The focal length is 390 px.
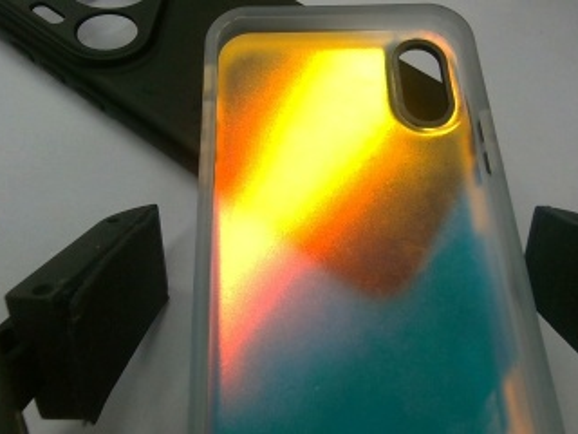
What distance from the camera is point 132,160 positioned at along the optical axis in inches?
4.56

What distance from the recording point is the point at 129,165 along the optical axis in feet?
0.376

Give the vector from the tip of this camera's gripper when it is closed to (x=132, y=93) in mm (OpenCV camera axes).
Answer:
(-59, -38, 4)

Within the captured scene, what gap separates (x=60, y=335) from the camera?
0.059m

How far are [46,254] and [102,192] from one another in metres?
0.021

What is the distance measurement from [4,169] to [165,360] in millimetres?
71

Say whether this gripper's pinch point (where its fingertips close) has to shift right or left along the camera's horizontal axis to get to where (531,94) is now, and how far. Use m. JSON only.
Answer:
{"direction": "right", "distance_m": 0.080}

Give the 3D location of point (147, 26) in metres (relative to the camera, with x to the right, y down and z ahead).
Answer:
(-0.045, -0.060, 0.125)

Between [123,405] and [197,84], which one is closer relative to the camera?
[123,405]

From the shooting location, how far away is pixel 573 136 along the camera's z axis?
14.0cm

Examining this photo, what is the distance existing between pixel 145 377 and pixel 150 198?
47mm

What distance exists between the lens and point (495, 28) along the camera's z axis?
16.4 cm

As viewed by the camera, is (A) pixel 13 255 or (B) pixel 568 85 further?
(B) pixel 568 85

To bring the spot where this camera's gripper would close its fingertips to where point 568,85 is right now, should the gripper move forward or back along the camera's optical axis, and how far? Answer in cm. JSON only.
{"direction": "forward", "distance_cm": 4.1}

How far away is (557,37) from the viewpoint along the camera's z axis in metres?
0.166

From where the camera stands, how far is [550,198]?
126mm

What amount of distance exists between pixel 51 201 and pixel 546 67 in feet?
0.607

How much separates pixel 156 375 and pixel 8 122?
0.087 metres

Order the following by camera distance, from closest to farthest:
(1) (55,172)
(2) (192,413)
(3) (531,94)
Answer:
1. (2) (192,413)
2. (1) (55,172)
3. (3) (531,94)

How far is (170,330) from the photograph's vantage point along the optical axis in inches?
3.48

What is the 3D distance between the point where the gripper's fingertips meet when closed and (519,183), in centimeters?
6.6

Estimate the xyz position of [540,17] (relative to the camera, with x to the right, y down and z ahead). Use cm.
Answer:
(11.3, -9.0, 17.1)

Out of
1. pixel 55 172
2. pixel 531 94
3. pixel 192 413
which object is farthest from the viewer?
pixel 531 94

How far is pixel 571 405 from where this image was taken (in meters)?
0.096

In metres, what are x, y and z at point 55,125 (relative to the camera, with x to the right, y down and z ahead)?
(-0.070, -0.027, 0.119)

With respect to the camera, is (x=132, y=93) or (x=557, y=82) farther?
(x=557, y=82)
